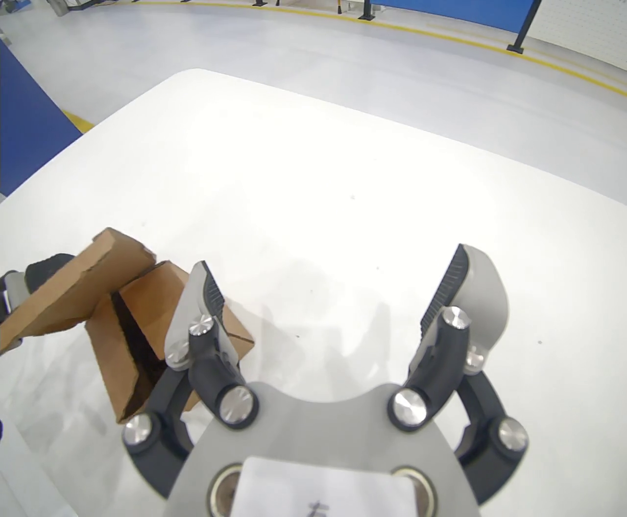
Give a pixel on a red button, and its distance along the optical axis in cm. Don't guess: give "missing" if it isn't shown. missing
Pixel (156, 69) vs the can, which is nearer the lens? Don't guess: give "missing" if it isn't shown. missing
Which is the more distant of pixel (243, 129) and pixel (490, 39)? pixel (490, 39)
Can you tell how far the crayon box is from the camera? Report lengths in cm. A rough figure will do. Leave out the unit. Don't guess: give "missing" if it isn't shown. missing
